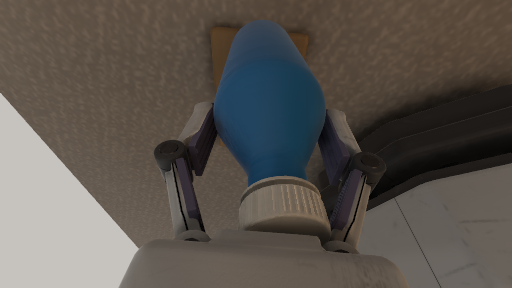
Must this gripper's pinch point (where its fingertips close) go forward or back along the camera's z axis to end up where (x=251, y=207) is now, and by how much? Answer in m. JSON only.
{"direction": "back", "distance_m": 0.068}

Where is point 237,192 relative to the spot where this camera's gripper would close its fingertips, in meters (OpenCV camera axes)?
(-0.055, 0.134, 0.383)

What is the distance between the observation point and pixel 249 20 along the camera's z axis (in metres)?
0.263

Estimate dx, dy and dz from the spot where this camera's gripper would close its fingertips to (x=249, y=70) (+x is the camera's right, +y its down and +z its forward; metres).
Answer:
(-0.011, -0.028, -0.029)

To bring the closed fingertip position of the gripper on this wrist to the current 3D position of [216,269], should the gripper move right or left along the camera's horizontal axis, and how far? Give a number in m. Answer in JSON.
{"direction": "left", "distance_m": 0.017}

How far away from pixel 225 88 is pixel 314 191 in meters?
0.072

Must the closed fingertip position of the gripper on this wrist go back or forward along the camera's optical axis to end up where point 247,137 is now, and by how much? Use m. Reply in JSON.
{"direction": "back", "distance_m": 0.042}

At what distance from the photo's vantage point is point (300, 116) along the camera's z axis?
9.7cm

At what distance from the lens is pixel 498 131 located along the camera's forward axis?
0.742 ft

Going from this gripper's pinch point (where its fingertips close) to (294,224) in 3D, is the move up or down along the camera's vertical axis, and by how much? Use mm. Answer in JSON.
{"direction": "down", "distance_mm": 35}

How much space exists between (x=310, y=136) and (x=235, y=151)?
3.8 cm

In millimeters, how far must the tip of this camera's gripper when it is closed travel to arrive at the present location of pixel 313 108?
38

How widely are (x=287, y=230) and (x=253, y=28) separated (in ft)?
0.577

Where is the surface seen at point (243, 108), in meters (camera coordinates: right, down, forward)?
(-0.006, -0.017, 0.100)

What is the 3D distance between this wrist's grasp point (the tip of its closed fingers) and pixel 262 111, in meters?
0.041

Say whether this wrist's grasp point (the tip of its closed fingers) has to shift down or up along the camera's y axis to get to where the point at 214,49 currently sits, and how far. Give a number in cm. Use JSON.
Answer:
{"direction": "up", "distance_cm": 11.8}

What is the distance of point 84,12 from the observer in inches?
10.57

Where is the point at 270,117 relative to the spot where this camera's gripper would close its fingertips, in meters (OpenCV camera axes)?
(-0.001, -0.002, -0.043)

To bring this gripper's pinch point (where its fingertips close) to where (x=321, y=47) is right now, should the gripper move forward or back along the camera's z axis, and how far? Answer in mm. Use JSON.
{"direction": "forward", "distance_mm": 144}

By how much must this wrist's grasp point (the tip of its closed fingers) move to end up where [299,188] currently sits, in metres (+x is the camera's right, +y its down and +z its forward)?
(0.007, 0.025, -0.068)
